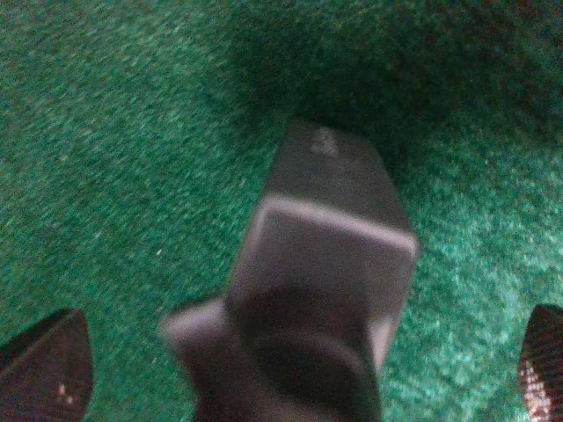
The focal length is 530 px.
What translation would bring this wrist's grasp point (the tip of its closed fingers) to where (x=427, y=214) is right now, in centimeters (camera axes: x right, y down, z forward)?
(4.2, -3.0, 4.7)

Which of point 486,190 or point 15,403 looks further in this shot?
point 486,190

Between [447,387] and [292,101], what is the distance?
0.112 m

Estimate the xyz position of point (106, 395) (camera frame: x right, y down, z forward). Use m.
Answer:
(-0.070, 0.071, 0.210)

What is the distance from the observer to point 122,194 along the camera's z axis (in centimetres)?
18.8

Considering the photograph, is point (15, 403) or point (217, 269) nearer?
point (15, 403)

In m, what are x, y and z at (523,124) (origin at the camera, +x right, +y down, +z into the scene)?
(0.070, -0.026, 0.159)

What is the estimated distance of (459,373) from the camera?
18.5cm

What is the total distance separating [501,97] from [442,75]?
0.019 metres

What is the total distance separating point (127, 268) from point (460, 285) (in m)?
0.116

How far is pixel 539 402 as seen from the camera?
0.116 metres

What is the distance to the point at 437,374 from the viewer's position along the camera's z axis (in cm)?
18.6

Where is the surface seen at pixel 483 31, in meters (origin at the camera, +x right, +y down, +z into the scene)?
(0.056, -0.052, 0.154)

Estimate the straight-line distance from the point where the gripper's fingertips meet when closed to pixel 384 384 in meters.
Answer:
0.081

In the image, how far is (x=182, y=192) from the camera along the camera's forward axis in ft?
0.605

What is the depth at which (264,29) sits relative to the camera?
0.541 feet

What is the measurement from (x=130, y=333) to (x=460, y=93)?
5.65 inches

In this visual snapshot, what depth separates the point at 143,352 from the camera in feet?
0.668

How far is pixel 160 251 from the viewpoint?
19.1 centimetres

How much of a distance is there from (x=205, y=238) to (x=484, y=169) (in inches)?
3.72

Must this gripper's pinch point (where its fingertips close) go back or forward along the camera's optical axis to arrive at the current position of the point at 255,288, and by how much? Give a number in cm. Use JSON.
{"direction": "back", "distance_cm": 2.7}

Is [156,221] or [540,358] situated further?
[156,221]

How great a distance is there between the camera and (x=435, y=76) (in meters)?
0.160

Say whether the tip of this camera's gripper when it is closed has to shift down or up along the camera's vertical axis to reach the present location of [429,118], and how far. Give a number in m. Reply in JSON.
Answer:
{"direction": "up", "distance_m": 0.059}

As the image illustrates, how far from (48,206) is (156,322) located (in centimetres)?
5.7
